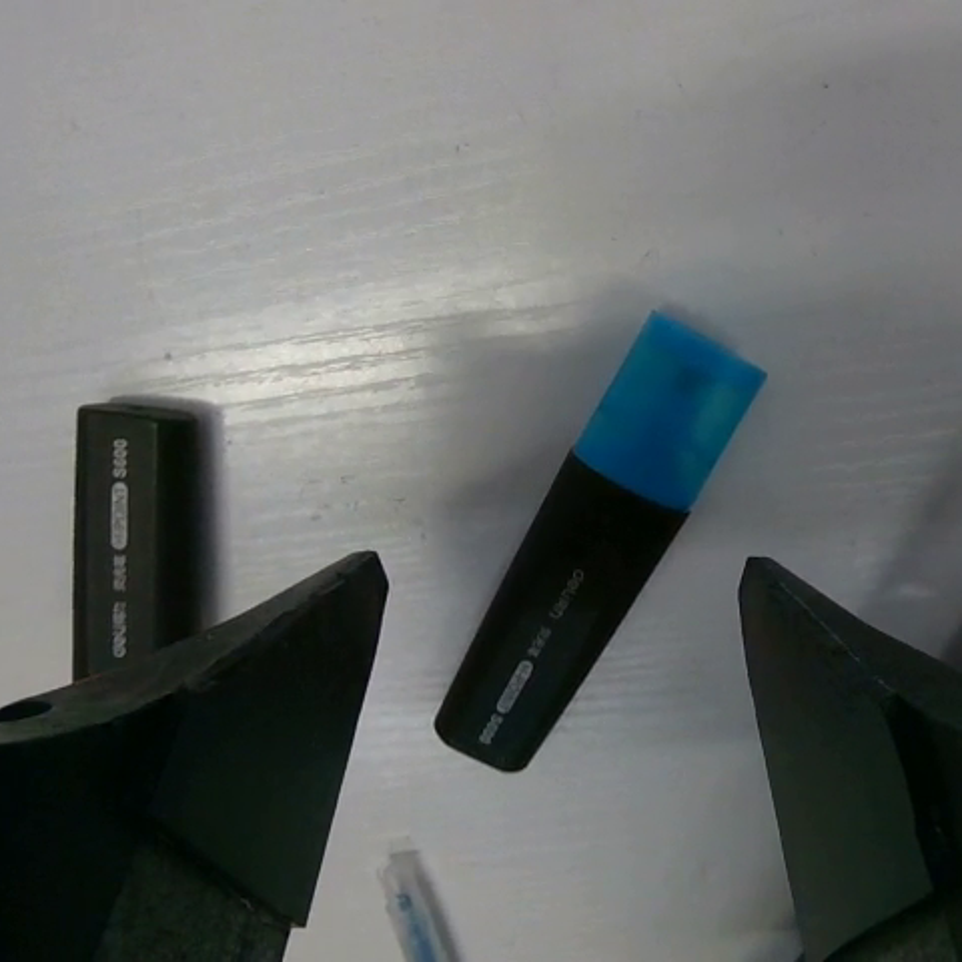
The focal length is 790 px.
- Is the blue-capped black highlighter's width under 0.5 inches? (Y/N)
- N.
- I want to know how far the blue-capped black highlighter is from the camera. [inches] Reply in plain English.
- 6.3 inches from the camera.
